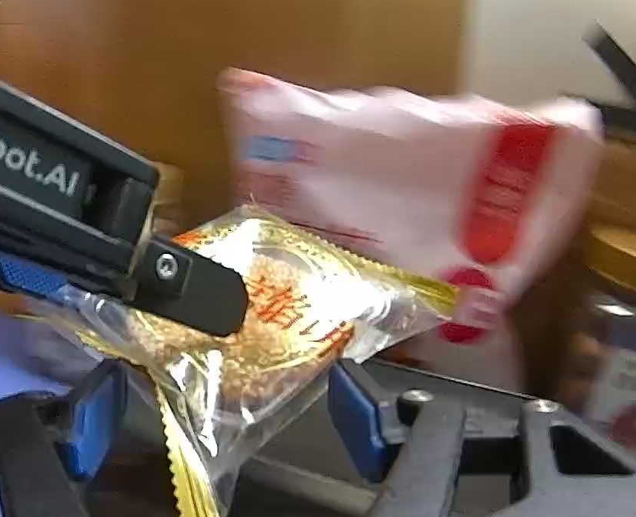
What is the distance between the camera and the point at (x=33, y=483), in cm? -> 6.2 centimeters
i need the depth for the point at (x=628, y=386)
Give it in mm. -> 291 millimeters
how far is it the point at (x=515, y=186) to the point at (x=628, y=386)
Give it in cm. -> 13.5 centimeters
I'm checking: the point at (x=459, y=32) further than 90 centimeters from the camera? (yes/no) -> no
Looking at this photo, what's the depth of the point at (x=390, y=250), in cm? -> 32.5 centimeters
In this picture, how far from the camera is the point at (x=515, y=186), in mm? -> 319 millimeters
